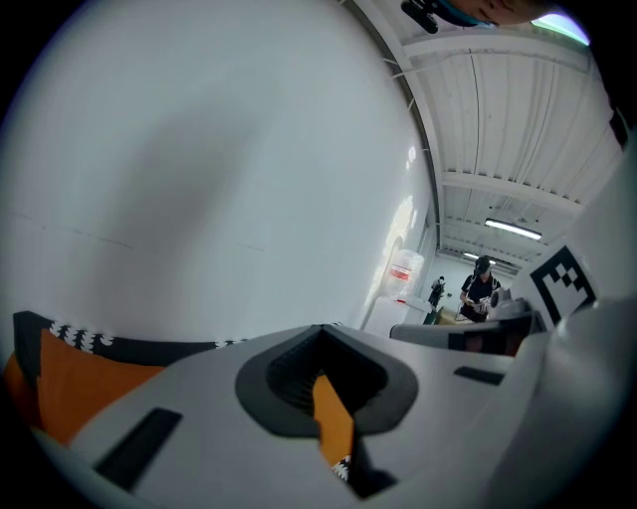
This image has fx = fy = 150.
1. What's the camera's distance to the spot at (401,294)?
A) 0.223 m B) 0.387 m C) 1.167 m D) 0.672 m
C) 1.167 m
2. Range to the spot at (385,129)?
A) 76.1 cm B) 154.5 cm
A) 76.1 cm
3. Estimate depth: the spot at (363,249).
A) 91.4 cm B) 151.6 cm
A) 91.4 cm
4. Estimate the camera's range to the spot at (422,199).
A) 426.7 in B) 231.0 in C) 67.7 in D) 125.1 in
C) 67.7 in
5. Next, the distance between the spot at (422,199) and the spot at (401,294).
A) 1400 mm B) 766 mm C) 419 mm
A) 1400 mm
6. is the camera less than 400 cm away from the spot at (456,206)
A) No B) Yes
B) Yes
